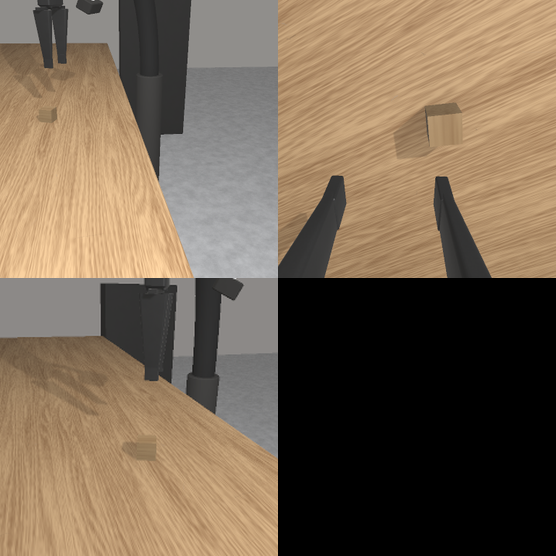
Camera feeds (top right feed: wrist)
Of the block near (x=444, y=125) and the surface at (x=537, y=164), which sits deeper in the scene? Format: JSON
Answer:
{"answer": "surface at (x=537, y=164)"}
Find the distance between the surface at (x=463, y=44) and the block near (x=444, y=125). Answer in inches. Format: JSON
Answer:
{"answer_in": 2.8}
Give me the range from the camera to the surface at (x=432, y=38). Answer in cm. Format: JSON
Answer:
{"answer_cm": 22.2}
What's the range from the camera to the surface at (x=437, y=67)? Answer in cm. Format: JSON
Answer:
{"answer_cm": 23.3}
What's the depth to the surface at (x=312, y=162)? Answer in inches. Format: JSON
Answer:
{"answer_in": 10.6}
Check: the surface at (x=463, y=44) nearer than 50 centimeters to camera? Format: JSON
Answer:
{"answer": true}
